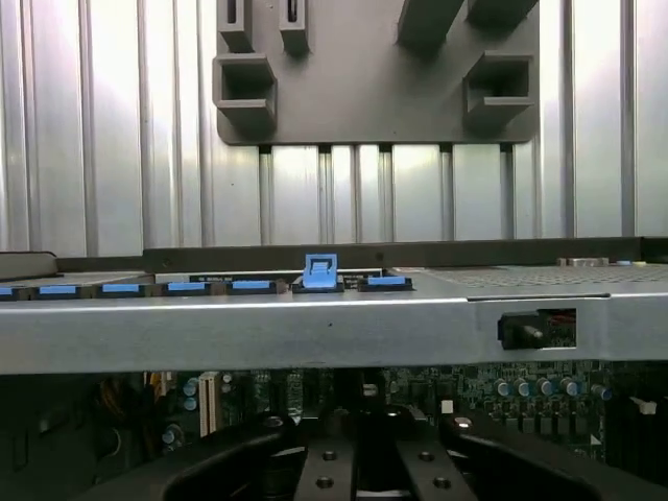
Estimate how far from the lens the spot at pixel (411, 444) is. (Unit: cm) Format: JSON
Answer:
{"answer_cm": 9.3}
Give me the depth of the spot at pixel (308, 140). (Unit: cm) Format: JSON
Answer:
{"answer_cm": 26.7}
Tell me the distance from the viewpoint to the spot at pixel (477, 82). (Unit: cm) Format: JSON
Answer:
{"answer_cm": 25.4}
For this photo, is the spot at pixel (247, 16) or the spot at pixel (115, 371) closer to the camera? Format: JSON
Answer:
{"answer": "spot at pixel (115, 371)"}
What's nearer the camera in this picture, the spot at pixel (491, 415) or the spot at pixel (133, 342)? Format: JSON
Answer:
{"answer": "spot at pixel (133, 342)"}
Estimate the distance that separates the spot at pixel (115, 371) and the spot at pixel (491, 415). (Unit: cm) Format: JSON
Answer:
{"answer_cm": 22.2}
